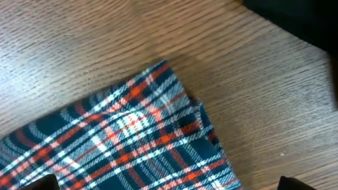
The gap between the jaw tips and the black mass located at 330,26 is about 0.12m.
